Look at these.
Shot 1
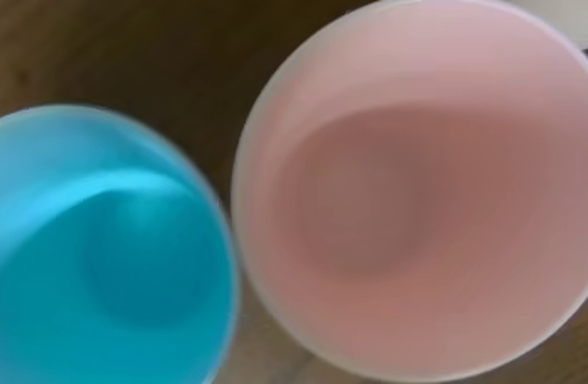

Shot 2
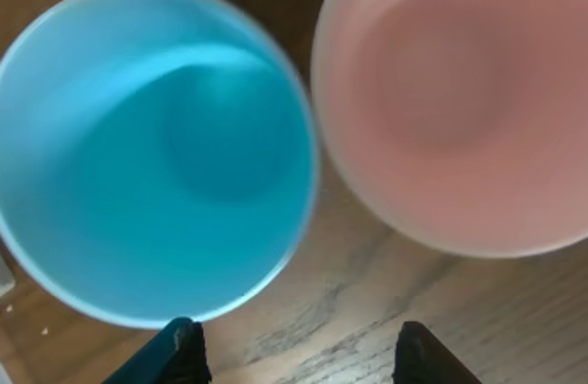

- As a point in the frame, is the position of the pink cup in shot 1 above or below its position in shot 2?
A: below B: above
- A
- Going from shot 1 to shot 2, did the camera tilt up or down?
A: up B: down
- B
